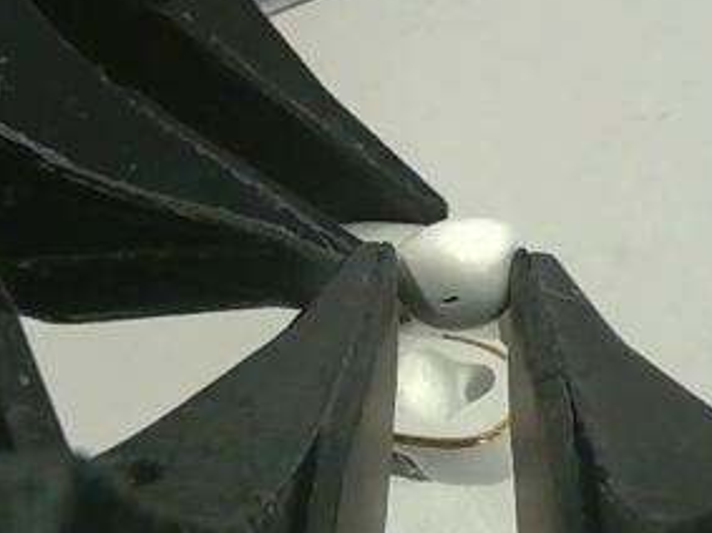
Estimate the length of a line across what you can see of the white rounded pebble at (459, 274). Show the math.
Physical size ≈ 1.4 cm
Edges: (459, 219), (459, 328)
Size in pixels = 328 - 219 = 109 px
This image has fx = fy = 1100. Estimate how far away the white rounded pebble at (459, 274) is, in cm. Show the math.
Distance from the camera = focal length · physical size / size in pixels = 1100 · 1.4 / 109 = 14.1 cm
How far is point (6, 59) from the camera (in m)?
0.15
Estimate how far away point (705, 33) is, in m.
0.73
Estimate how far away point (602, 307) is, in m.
0.62
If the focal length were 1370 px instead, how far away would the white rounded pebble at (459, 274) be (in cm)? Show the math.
Distance from the camera = focal length · physical size / size in pixels = 1370 · 1.4 / 109 = 17.6 cm
